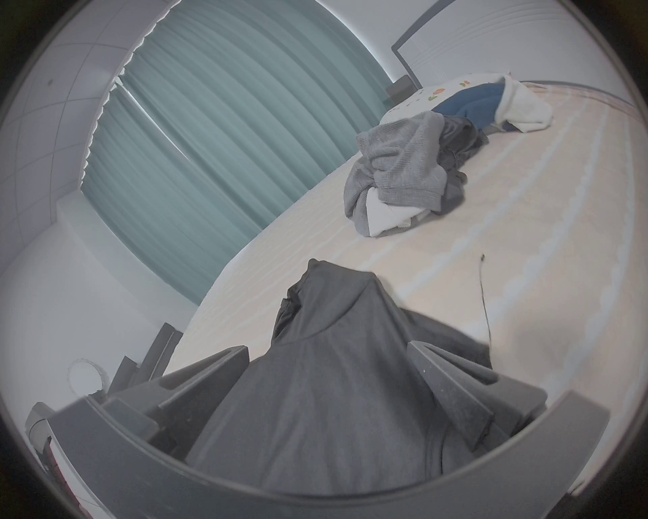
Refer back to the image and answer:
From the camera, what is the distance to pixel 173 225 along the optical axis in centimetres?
149.7

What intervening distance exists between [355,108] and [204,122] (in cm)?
123.5

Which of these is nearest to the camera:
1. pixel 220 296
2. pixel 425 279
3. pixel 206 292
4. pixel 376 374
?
pixel 376 374

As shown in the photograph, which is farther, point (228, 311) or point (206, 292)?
point (206, 292)

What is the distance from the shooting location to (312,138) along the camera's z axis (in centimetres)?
121.7

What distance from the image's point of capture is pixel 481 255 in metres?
0.140

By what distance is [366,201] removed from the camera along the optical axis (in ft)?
0.989

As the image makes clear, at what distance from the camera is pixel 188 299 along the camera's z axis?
6.789 feet

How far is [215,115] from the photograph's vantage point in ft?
3.313

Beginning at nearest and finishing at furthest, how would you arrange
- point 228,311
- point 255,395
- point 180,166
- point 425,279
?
point 425,279
point 255,395
point 228,311
point 180,166

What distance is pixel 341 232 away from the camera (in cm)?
37.4

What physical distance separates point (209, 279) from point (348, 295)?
7.444ft

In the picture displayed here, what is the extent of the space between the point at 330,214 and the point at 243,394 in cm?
46.3

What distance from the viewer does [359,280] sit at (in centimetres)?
21.6

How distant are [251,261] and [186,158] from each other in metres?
1.333

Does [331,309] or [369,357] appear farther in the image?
[331,309]

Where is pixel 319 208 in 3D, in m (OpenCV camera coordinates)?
(-0.016, -0.182, 0.612)

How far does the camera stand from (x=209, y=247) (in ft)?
5.574

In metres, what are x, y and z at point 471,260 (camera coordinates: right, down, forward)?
(0.151, 0.001, 0.145)

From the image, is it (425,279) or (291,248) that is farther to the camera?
(291,248)

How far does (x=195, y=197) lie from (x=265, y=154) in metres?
0.802

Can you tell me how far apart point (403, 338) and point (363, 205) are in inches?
9.12

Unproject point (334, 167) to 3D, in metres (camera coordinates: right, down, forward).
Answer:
(0.090, -0.762, 1.357)
